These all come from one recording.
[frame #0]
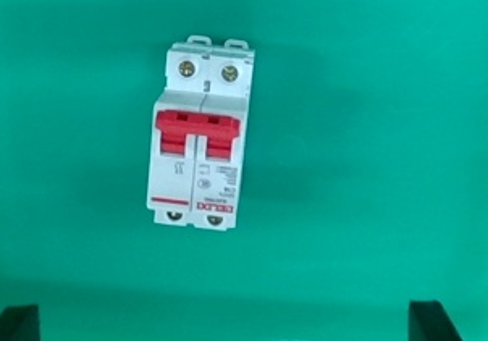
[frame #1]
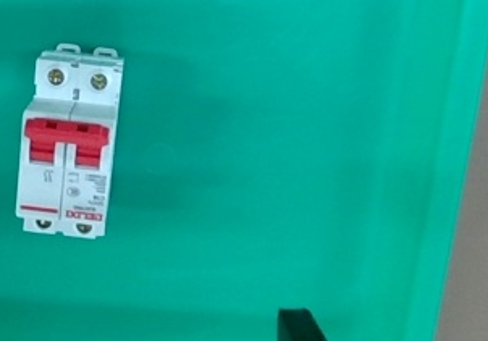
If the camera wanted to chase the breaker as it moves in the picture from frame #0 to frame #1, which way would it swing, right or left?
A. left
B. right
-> A
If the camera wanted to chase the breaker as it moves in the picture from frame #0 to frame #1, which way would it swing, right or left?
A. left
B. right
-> A
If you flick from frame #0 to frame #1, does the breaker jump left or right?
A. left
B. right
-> A
